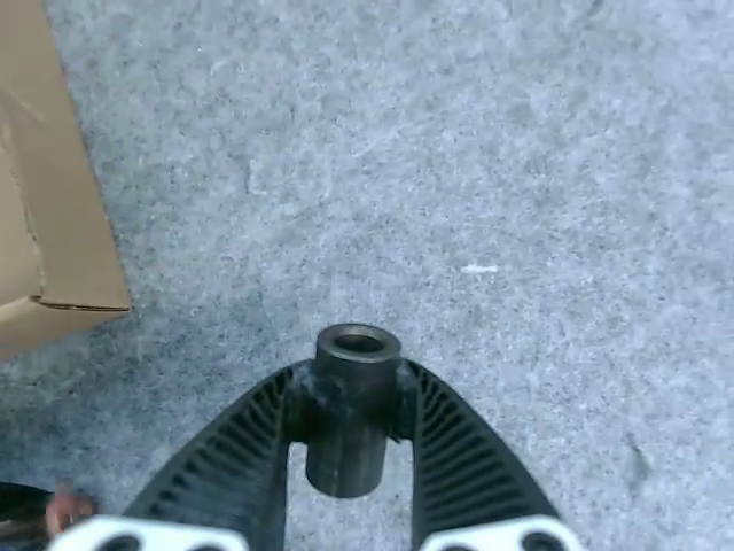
what's the real distance the grey carpet at (516, 172) to point (684, 401)
No need to be exact. Don't use digits.
ninety-eight millimetres
I'd like the distance from the camera to point (579, 212). No need to be exact. Don't use digits.
one hundred eighty-five millimetres
Range to point (343, 169)? No need to be exact. Don't use digits.
one hundred ninety-five millimetres
How far does the grey carpet at (516, 172) lie from the point of view of this shot? No need to be exact. Don't use digits.
one hundred eighty-eight millimetres
Please give distance of point (161, 419) from point (579, 212). No need to be exact. Don't use digits.
one hundred seventy-two millimetres
Tell me the distance from the camera to point (161, 419). No need to be exact. Don't use digits.
one hundred ninety-six millimetres
Let me know whether point (701, 21) is farther from the camera than 140 millimetres.
yep
